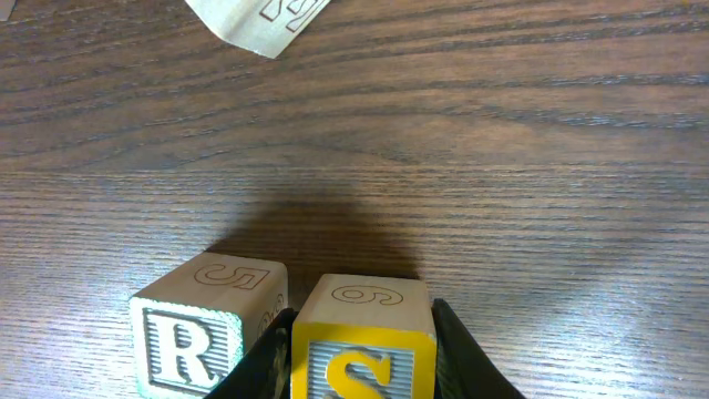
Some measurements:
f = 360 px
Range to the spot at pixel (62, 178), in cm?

12.2 centimetres.

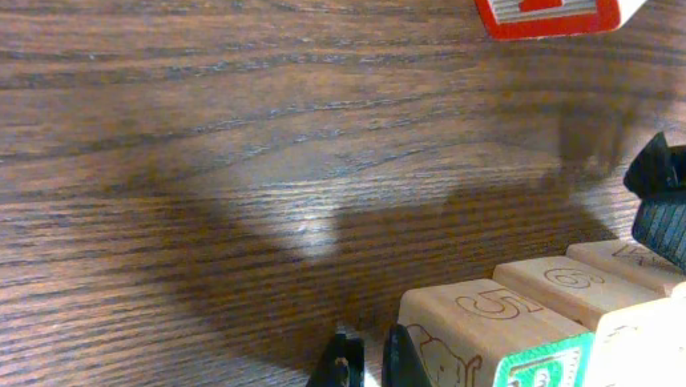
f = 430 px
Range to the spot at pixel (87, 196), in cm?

7.0 centimetres.

